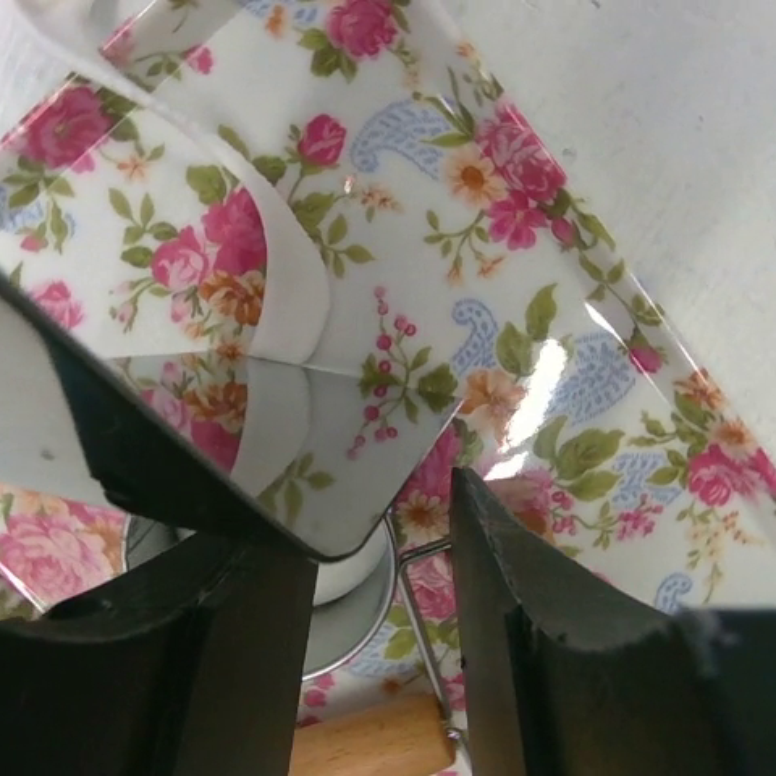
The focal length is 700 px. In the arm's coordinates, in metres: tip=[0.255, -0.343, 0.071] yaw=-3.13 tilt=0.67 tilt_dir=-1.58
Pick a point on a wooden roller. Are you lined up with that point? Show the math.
Wooden roller: pixel (388, 742)
Going straight down, the gripper lands at: (387, 421)
Offset right in the picture ≈ 0.000 m
Offset up in the picture ≈ -0.095 m
Picture right, in the arm's axes = (cos(yaw), sin(yaw)) = (cos(-3.13), sin(-3.13)) = (-1.000, -0.012)
Picture up, in the arm's axes = (-sin(yaw), cos(yaw)) = (0.012, -1.000)
Move = offset right × picture right + offset up × picture up = 0.000 × (-1.000, -0.012) + (-0.095) × (0.012, -1.000) = (-0.001, 0.095) m
Target = tip + move = (0.255, -0.343) + (-0.001, 0.095) = (0.254, -0.248) m
Distance to move = √((-0.001)² + 0.095²) = 0.095 m
Lined up (within 0.02 m)? 0.095 ≥ 0.02, so no
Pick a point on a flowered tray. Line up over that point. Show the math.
Flowered tray: pixel (493, 311)
Going straight down, the gripper lands at: (387, 421)
Offset right in the picture ≈ 0.029 m
Offset up in the picture ≈ 0.030 m
Picture right, in the arm's axes = (cos(yaw), sin(yaw)) = (cos(-3.13), sin(-3.13)) = (-1.000, -0.012)
Picture up, in the arm's axes = (-sin(yaw), cos(yaw)) = (0.012, -1.000)
Move = offset right × picture right + offset up × picture up = 0.029 × (-1.000, -0.012) + 0.030 × (0.012, -1.000) = (-0.029, -0.030) m
Target = tip + move = (0.255, -0.343) + (-0.029, -0.030) = (0.226, -0.373) m
Distance to move = √((-0.029)² + (-0.030)²) = 0.042 m
Lined up already (within 0.02 m)? 0.042 ≥ 0.02, so no
